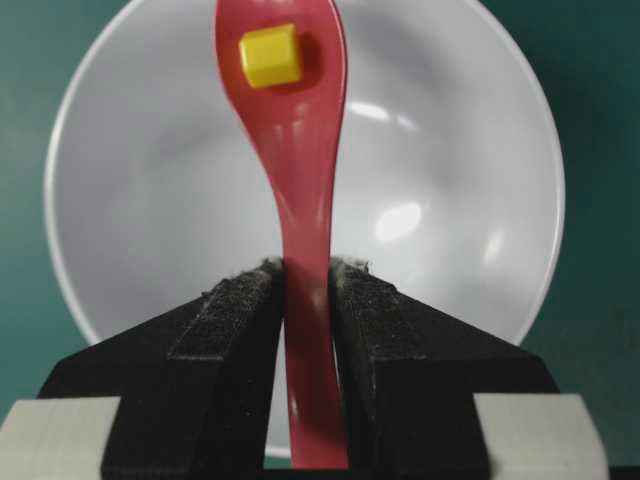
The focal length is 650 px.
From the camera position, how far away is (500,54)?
18.9 cm

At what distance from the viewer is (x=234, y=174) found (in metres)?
0.25

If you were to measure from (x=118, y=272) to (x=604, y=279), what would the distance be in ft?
0.58

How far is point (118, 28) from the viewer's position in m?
0.19

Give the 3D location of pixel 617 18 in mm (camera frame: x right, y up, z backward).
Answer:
(112, 86, -241)

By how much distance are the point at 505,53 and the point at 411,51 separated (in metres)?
0.04

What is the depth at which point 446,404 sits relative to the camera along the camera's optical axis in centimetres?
7.8

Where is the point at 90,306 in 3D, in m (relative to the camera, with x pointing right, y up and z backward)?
(-0.071, -0.018, -0.204)

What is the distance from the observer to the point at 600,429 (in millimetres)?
250

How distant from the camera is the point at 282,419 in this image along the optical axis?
209 mm

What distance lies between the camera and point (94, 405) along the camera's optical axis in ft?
0.25

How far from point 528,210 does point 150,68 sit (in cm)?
12.8

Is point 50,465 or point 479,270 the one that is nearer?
point 50,465

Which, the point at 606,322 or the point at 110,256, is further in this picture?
the point at 606,322

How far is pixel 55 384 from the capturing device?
0.266 feet

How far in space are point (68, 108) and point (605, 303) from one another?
7.94 inches

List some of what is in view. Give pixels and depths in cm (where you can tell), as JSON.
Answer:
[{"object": "white bowl", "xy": [451, 199], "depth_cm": 23.1}, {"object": "pink-red spoon", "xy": [299, 179], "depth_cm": 16.3}, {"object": "tiny yellow hexagonal prism block", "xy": [269, 56]}]
